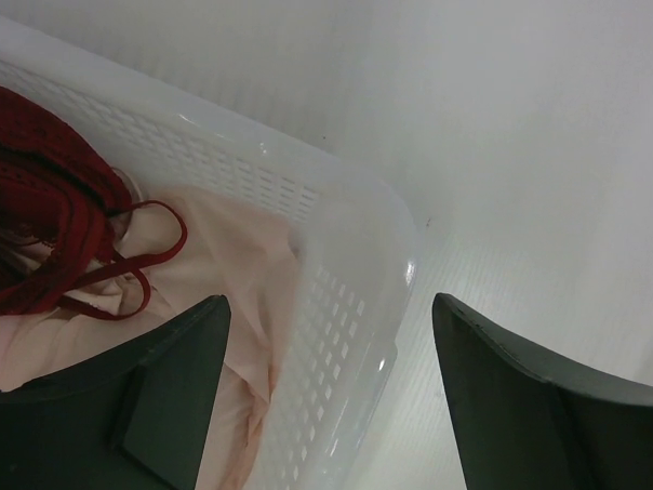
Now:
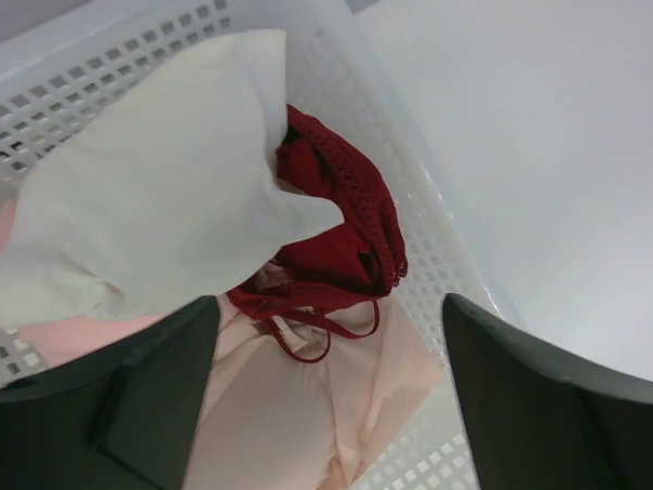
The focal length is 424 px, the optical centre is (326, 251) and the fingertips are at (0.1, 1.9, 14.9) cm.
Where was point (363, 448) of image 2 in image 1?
[266, 352]
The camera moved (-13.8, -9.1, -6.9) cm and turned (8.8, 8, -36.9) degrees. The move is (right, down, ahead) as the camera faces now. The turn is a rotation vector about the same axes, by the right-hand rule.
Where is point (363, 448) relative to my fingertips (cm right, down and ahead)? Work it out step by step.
Match in image 1: (266, 352)
Lens distortion: small
Without the rotation = (266, 352) rotated by (-8.8, -8, 36.9) degrees = (129, 343)
Parallax in x = 129 - 363 = -234 px
Pixels from centre = 129 - 326 = -197 px
Depth = (focal length × move right - pixels from centre × move ahead) / parallax = (424 × (-13.8) - (-197) × (-6.9)) / (-234) = (-5851.2 - 1359.3) / (-234) = -7210.5 / (-234) = 30.8 cm
Right of the camera = (x - centre x) × depth / focal length = (363 - 326) × 30.8 / 424 = 2.7 cm
Down from the camera = (y - centre y) × depth / focal length = (448 - 251) × 30.8 / 424 = 14.3 cm
Offset = (right, down, depth) - fingertips = (2.7, 14.3, 30.8) - (0.1, 1.9, 14.9) = (2.6, 12.4, 15.9) cm
Between the fingers? no
